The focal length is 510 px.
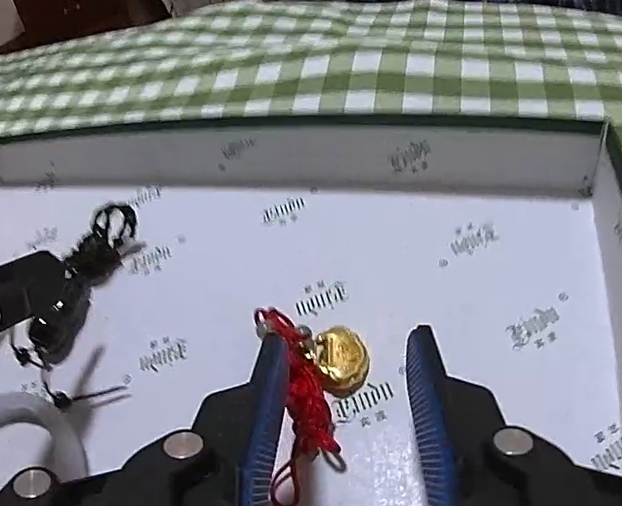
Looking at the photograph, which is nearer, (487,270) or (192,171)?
(487,270)

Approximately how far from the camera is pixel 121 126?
225 mm

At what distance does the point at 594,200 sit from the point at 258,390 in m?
0.148

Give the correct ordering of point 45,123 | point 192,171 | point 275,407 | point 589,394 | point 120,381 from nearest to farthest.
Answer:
point 275,407, point 589,394, point 120,381, point 192,171, point 45,123

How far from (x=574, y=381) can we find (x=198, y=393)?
0.118 m

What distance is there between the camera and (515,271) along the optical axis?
167mm

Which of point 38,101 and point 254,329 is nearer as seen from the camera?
point 254,329

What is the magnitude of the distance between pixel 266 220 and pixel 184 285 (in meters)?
0.043

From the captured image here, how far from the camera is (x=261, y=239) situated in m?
0.202

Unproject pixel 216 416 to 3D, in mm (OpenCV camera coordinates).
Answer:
(-18, 31, 92)

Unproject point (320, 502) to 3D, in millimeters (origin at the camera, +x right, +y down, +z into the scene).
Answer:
(2, 69, 130)

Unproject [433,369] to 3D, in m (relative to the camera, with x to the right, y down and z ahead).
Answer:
(0.025, 0.024, 0.100)

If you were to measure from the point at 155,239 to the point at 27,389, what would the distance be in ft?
0.278

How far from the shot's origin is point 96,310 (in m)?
0.193

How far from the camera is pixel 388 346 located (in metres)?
0.159

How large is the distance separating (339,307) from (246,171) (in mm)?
81

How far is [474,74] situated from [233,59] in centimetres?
14.9

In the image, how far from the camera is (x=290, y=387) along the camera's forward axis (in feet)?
0.474

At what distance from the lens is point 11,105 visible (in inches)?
14.00

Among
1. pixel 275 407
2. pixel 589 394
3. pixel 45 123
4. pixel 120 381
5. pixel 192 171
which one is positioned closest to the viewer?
pixel 275 407

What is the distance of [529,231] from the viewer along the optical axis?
17.7cm

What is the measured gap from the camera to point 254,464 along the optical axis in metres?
0.080
